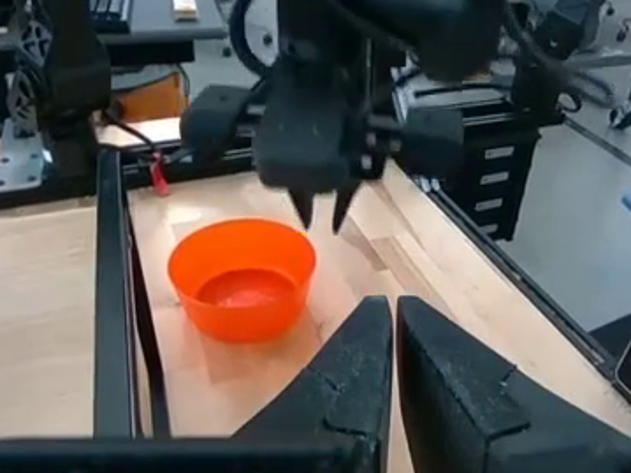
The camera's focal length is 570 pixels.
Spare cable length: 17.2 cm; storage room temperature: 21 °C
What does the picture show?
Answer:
A robot workspace with a bright orange bowl on a light wooden surface, a dark gripper in the foreground and another robot arm above.
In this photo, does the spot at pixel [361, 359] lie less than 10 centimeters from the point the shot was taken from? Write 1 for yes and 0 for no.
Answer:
1
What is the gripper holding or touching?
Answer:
The gripper at the edge of the view doesn't appear to be holding or touching anything.
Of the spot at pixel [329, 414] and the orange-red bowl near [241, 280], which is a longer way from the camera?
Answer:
the orange-red bowl near [241, 280]
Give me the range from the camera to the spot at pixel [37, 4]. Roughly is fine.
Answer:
50 centimeters
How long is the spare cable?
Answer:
17.2 cm
